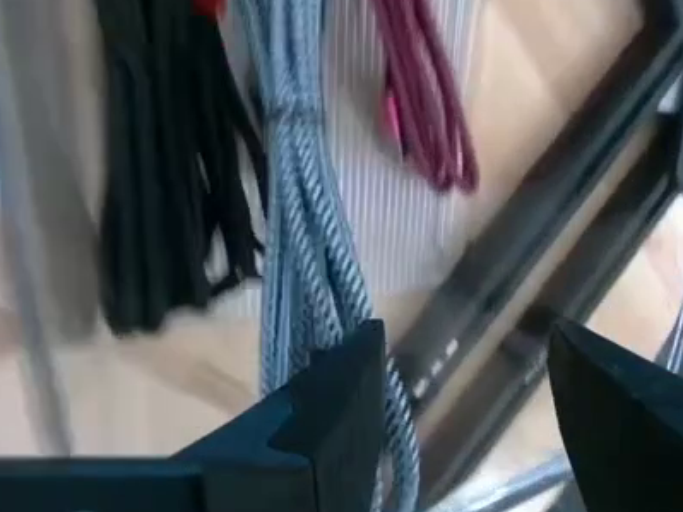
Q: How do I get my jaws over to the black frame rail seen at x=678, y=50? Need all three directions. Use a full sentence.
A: Seen from the gripper's frame, the fingertips reach the black frame rail seen at x=678, y=50 by moving 109 mm to the right, 50 mm up and 180 mm forward.
